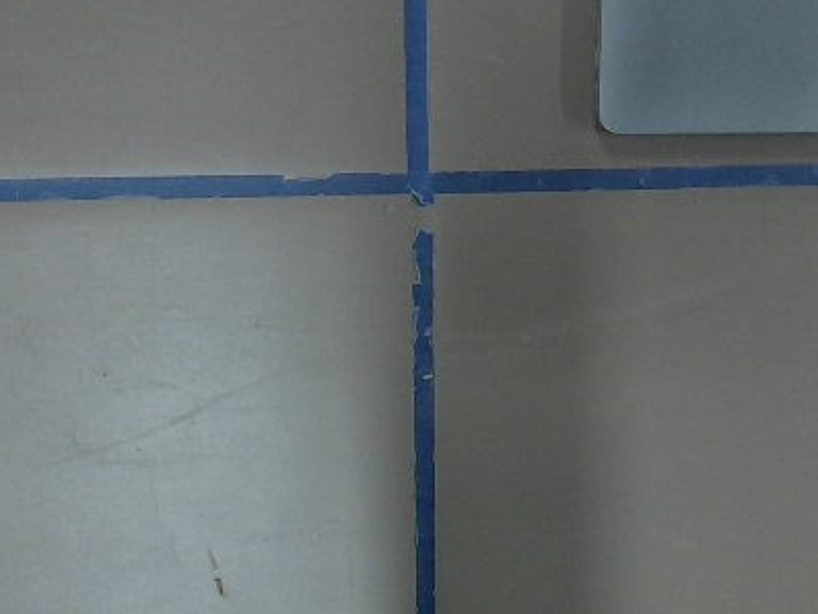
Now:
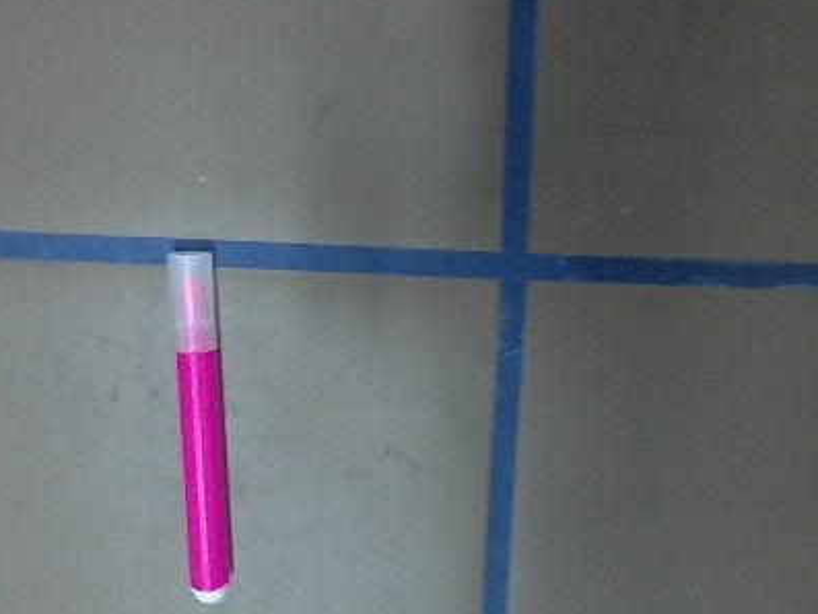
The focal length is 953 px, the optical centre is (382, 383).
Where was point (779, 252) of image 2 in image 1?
[105, 170]
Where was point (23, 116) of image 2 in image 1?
out of view
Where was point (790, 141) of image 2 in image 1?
[95, 80]
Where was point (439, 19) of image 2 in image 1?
out of view
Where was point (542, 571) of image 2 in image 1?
out of view
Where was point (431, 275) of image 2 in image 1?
out of view
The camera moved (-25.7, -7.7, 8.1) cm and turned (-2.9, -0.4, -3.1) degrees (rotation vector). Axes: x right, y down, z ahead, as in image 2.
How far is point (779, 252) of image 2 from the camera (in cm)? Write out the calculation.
Same point in image 1: (105, 170)
Lens distortion: small
With the camera's turn undone = (105, 170) rotated by (2.9, 0.4, 3.1) degrees = (122, 104)
Disparity in x = 122 - 779 = -657 px
Pixels from centre = 122 - 382 = -260 px
Depth = (focal length * move right - pixels from centre * move ahead) / disparity = (953 * (-25.7) - (-260) * 8.1) / (-657) = (-24492.1 - (-2106)) / (-657) = -22386.1 / (-657) = 34.1 cm
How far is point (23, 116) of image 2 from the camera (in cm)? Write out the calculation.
Same point in image 1: out of view, so can't triangulate
Depth: about 33.2 cm
